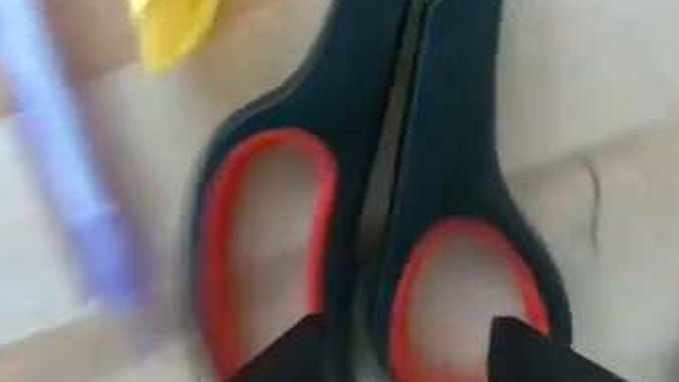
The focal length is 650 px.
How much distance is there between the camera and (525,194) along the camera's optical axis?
127mm

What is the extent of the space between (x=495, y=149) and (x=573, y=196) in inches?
0.78

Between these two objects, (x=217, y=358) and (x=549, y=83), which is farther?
(x=217, y=358)

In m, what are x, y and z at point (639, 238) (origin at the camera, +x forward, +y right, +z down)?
(0.128, 0.060, 0.010)

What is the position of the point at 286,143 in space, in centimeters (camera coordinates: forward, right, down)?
(12.4, -1.0, -0.9)

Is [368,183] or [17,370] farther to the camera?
[17,370]

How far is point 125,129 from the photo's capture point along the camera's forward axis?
0.13 meters

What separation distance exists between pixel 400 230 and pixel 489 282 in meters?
0.02

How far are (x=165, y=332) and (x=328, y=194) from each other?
51 millimetres

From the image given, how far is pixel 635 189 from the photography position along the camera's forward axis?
125 mm

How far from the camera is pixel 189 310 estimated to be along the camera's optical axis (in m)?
0.14

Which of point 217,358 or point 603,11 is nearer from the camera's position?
point 603,11

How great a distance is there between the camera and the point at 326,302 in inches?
5.17

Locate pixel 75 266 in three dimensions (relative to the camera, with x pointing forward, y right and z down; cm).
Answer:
(13.9, -5.7, 1.6)

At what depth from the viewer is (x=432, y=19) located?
0.11 meters

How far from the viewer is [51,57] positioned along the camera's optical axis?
0.410ft

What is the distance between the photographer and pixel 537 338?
0.09m

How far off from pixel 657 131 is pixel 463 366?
61mm

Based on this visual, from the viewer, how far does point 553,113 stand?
0.399ft

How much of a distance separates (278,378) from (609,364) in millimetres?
90
